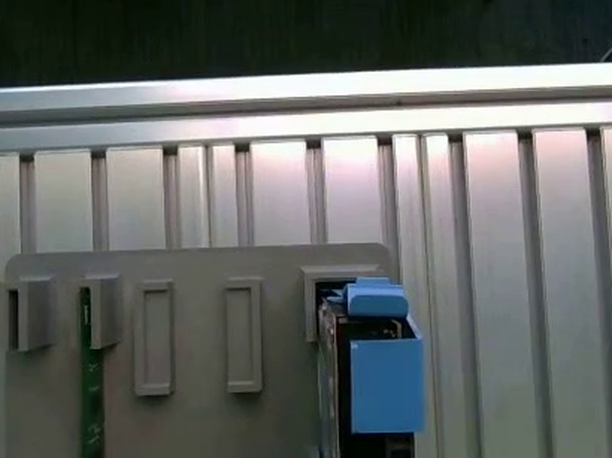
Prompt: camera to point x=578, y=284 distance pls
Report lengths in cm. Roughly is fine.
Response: approx. 32 cm

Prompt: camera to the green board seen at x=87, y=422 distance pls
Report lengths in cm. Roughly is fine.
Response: approx. 29 cm

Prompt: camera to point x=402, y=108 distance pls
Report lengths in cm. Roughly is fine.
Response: approx. 33 cm

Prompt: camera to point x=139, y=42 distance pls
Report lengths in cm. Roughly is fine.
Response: approx. 114 cm

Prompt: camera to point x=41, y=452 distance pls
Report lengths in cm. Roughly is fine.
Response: approx. 31 cm

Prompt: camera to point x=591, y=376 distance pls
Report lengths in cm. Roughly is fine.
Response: approx. 32 cm

